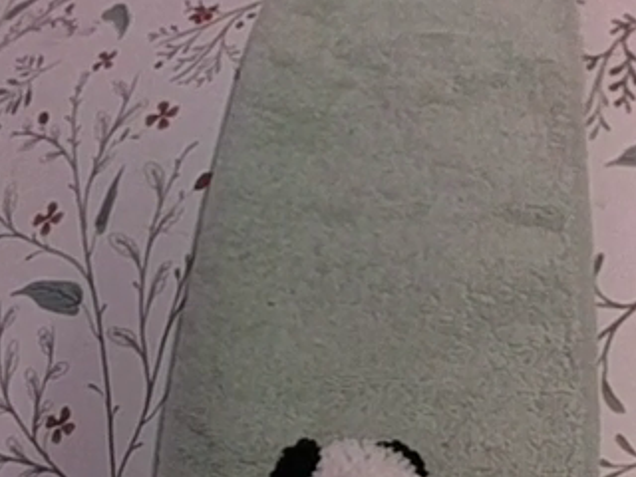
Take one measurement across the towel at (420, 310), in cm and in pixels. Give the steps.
Physical size: about 12.7 cm
Endpoints: (187, 310), (591, 310)
Size in the image = 591 - 187 = 404 px
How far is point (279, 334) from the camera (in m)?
0.21
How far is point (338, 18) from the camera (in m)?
0.26
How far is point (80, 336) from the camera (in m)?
0.23
